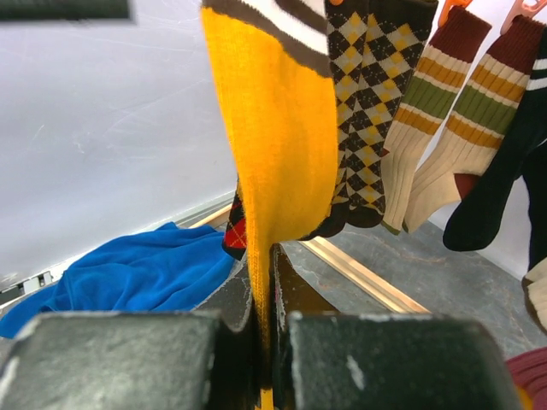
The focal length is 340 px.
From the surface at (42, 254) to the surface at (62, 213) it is 84mm.
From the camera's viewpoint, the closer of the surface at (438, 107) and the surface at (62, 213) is the surface at (438, 107).
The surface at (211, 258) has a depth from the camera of 543mm.
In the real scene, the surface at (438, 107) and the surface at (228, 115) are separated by 378mm, point to point.
